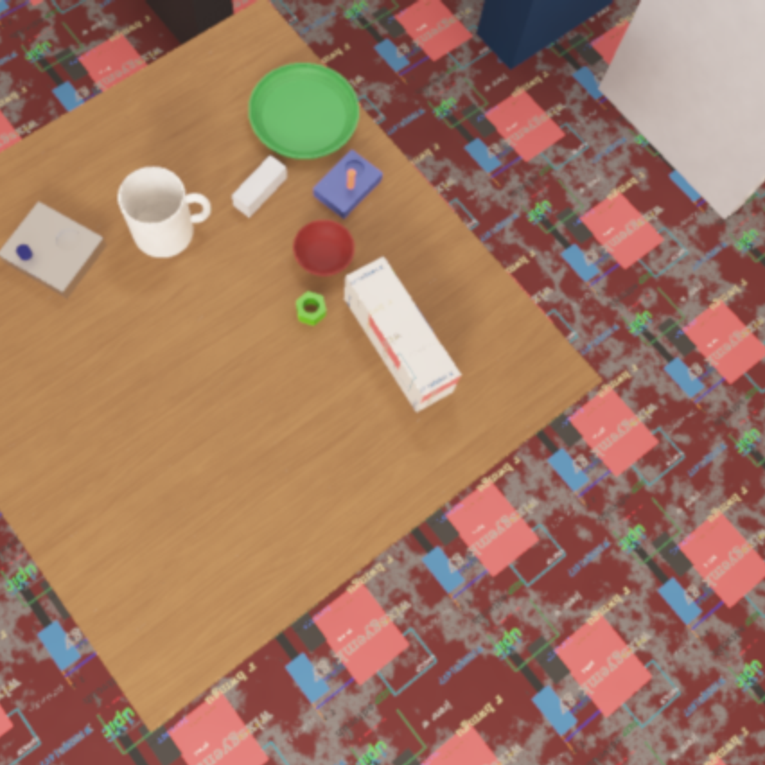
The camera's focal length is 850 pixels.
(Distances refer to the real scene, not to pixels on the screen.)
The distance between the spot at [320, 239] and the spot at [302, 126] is 19.2 cm.
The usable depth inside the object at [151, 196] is 9.0 cm.
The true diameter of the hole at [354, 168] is 3.0 cm.
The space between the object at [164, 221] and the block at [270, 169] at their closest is 4.3 cm.
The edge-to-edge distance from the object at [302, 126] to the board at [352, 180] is 1.5 cm.
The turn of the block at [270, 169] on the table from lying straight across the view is 52°.
